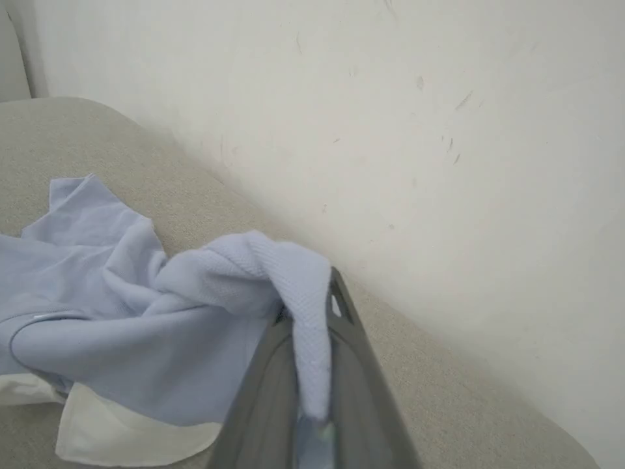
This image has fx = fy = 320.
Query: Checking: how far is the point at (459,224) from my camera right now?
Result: 48.0 centimetres
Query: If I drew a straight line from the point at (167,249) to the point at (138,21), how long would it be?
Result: 56.9 centimetres
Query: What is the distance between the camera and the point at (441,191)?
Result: 47.3 centimetres
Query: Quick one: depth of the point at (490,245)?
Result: 46.9 centimetres
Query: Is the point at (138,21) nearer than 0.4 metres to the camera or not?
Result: no
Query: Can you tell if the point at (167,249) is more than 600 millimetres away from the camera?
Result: no
